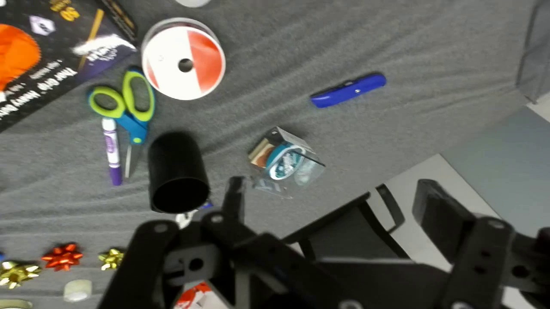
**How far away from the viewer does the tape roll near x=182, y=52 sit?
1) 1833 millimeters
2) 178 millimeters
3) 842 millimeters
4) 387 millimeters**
4

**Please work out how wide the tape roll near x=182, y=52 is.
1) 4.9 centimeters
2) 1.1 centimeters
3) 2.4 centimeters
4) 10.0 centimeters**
4

